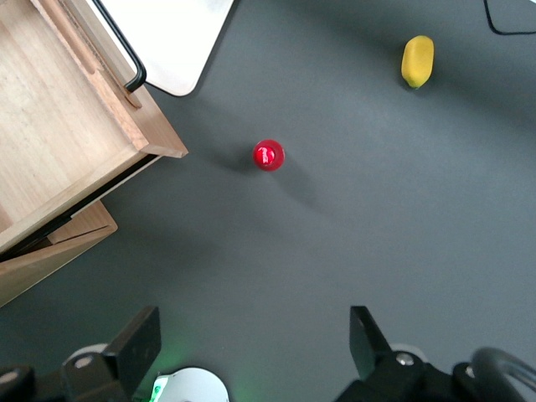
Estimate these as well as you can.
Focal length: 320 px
Question: How far is the drawer at 59,126 laterally from where the fingertips are?
A: left 0.277 meters
B: right 0.277 meters
Answer: A

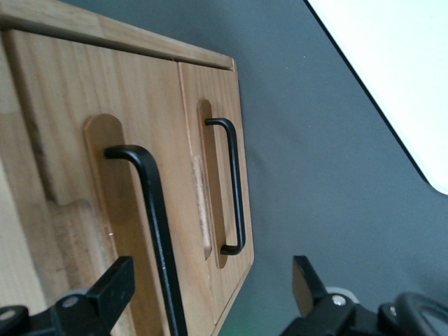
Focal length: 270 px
Question: How far is the bottom drawer at 210,91 laterally from where the fingertips are?
Answer: Left 0.012 meters

